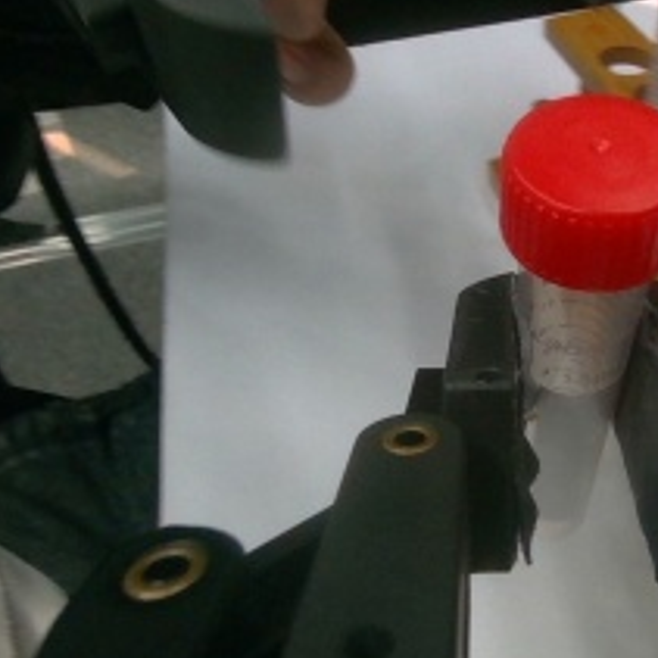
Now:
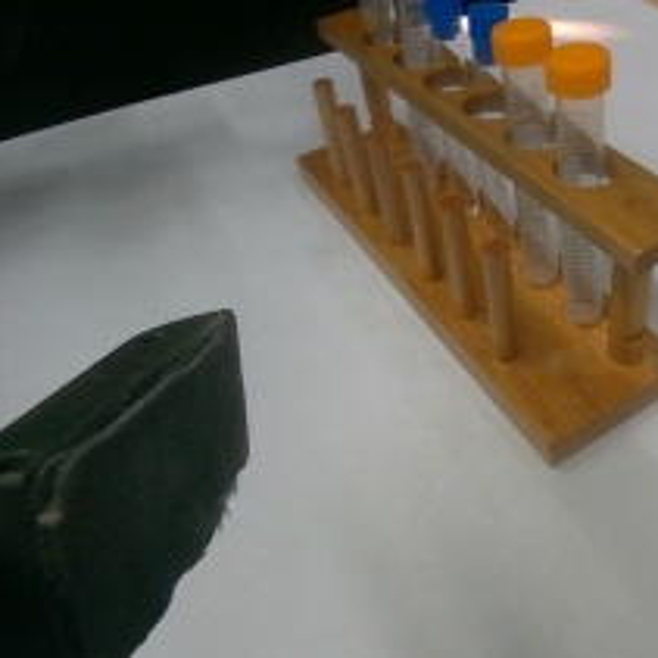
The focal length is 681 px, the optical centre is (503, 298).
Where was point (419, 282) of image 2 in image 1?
hidden
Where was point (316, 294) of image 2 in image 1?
hidden
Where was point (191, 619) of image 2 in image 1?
out of view
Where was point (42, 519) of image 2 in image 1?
on the gripper
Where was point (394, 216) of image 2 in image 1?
hidden
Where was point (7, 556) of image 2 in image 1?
on the gripper
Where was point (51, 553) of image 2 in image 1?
on the gripper
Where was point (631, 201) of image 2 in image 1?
out of view
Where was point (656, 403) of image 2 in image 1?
out of view
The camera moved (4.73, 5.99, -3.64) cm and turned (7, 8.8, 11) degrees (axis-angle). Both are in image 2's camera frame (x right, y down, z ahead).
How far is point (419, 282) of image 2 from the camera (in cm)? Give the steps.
In image 1: hidden, so can't triangulate
Estimated depth ≈ 30.6 cm
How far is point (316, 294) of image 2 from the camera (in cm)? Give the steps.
In image 1: hidden, so can't triangulate
Estimated depth ≈ 32.5 cm
